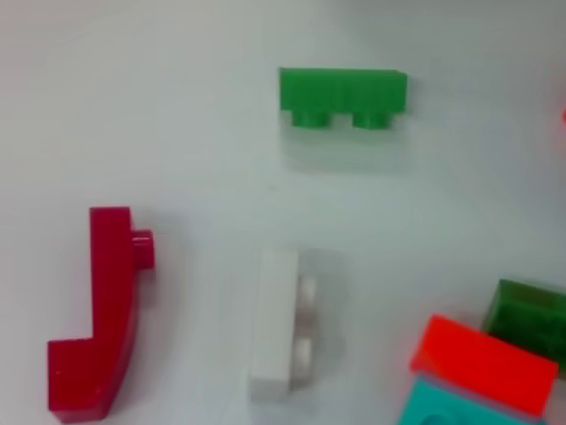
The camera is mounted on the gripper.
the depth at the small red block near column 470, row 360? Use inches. 8.0 in
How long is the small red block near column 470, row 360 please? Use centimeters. 3.1 cm
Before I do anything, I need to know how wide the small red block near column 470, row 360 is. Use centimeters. 1.3 cm
